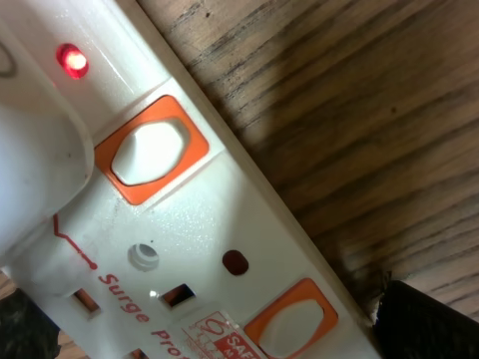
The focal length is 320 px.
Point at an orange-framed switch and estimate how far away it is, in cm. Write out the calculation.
Location: (152, 150)
Opposite edges: (110, 181), (191, 119)
Apparent size = √((191 - 110)² + (181 - 119)²) = 102 px
Real size ≈ 2.2 cm
Depth = focal length × real size / apparent size = 320 × 2.2 / 102 = 6.9 cm
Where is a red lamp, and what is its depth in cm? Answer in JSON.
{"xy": [72, 61], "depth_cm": 6.4}
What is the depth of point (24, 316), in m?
0.08
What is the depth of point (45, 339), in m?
0.08
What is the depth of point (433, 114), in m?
0.08
